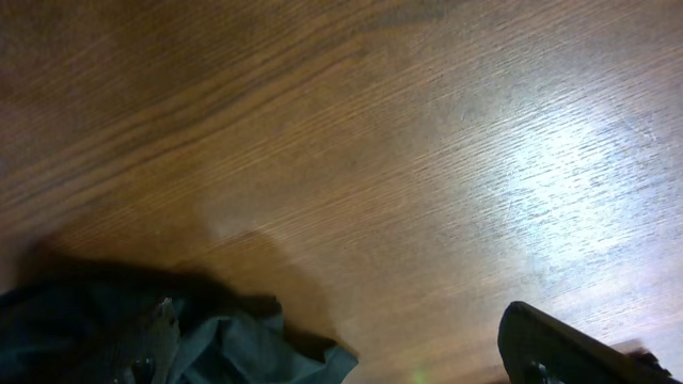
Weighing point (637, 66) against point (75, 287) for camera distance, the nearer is point (637, 66).
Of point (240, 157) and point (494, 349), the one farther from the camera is point (494, 349).
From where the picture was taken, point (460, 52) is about 18.5 cm away.
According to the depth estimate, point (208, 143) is 21.0 cm from the camera.
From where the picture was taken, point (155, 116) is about 20.3 cm away.
